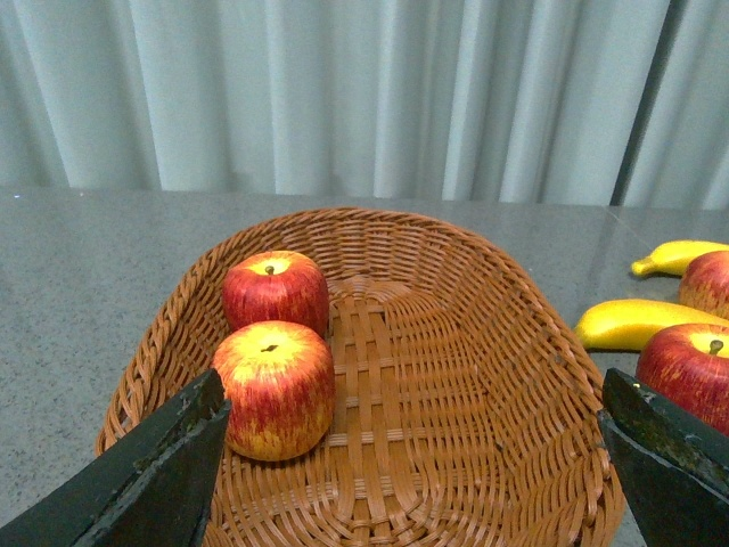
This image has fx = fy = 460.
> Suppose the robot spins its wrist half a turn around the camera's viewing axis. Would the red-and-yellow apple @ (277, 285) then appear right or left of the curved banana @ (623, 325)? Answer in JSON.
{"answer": "right"}
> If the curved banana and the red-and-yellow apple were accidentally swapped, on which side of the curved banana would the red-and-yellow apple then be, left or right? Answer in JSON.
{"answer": "right"}
